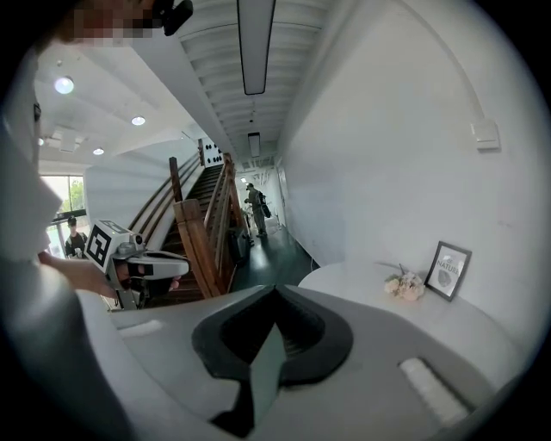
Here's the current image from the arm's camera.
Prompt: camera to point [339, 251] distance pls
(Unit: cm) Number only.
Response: 123.1

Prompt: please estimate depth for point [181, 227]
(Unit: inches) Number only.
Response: 34.7

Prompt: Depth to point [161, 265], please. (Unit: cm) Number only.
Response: 16.5

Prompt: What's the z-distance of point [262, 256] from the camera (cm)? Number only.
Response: 277.7

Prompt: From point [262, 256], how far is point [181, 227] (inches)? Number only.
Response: 82.0

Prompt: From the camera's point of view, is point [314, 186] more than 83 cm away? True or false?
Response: true

